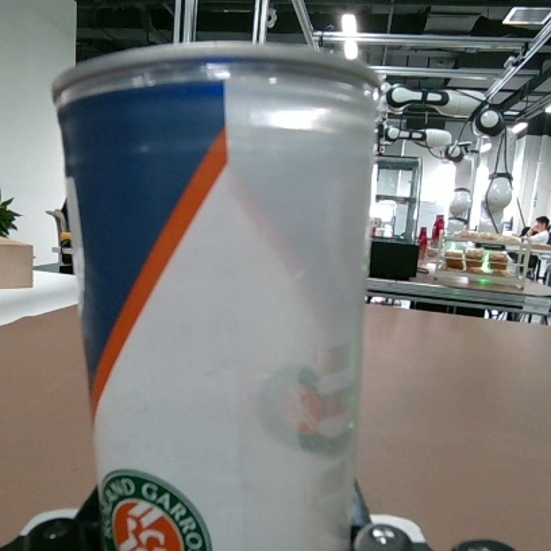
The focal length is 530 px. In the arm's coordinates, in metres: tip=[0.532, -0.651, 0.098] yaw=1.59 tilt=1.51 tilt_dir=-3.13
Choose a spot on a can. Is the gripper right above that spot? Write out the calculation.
Can: at (220, 158)
Where the gripper would land: below the picture
Gap right in the picture ≈ -0.004 m
Gap up in the picture ≈ -0.063 m (measured in the arm's xy plane; from this camera angle, the point appears above the landing spot)
Picture right, in the arm's axes = (cos(yaw), sin(yaw)) = (cos(1.59), sin(1.59)) = (-0.019, 1.000)
Picture up, in the arm's axes = (-sin(yaw), cos(yaw)) = (-1.000, -0.019)
Move = gap right × picture right + gap up × picture up = -0.004 × (-0.019, 1.000) + (-0.063) × (-1.000, -0.019) = (0.063, -0.003) m
Goal = tip + move = (0.532, -0.651) + (0.063, -0.003) = (0.595, -0.654) m
Distance to move = √(0.063² + (-0.003)²) = 0.063 m
Lined up (within 0.02 m)? 0.063 ≥ 0.02, so no
